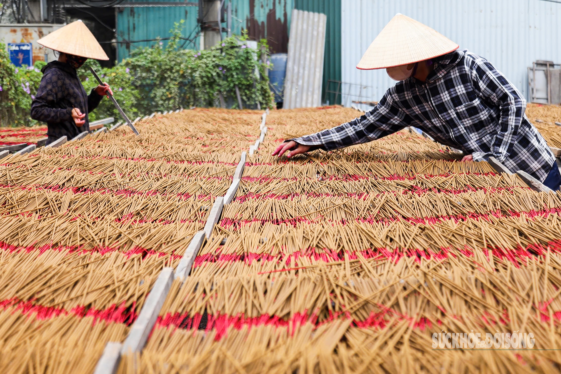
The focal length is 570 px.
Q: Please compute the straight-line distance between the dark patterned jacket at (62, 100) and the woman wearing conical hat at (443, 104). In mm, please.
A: 2303 mm
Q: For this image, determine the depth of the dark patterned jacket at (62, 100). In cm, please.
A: 353.7 cm
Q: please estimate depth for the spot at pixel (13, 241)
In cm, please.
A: 195.1 cm
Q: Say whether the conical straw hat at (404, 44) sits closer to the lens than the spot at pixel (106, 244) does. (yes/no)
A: no
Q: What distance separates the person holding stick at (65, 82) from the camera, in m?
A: 3.472 m
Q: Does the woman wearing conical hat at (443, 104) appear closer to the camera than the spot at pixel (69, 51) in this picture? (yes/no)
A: yes
